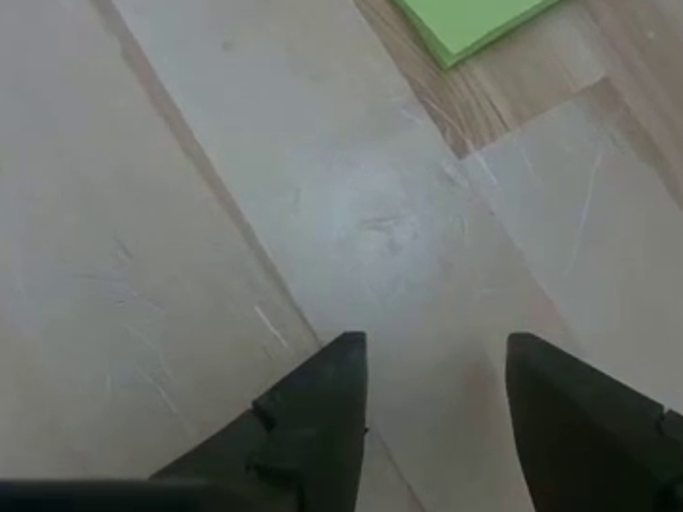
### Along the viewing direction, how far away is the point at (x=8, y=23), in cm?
The depth is 11.8 centimeters.

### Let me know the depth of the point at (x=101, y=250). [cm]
Roughly 11.2 centimeters from the viewpoint.

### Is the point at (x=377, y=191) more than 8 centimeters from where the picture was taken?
yes

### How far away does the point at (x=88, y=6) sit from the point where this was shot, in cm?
It's about 12.1 centimeters away.

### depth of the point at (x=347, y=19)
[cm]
Approximately 12.9 centimeters.

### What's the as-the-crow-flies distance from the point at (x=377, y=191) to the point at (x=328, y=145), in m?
Roughly 0.013 meters in a straight line.

